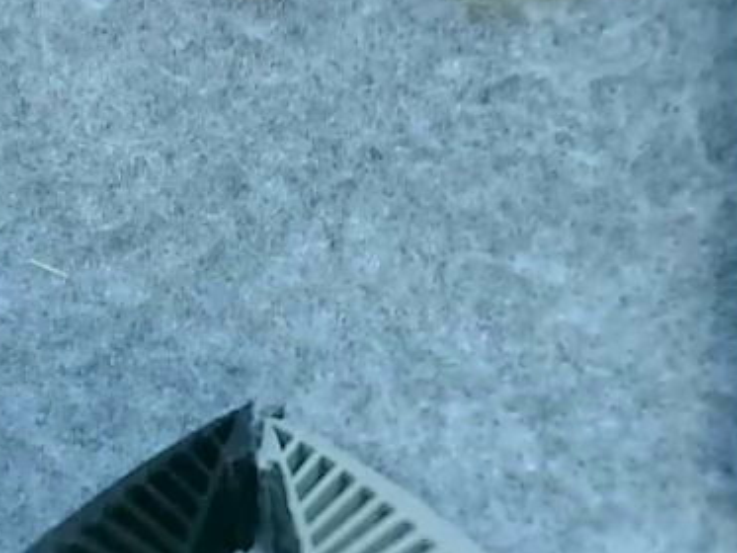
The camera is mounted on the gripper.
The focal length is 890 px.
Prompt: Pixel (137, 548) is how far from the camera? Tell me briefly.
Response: 9.6 cm from the camera.

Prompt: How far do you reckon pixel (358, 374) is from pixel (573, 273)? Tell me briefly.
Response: ~3.4 cm

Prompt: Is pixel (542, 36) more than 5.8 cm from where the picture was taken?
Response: Yes.

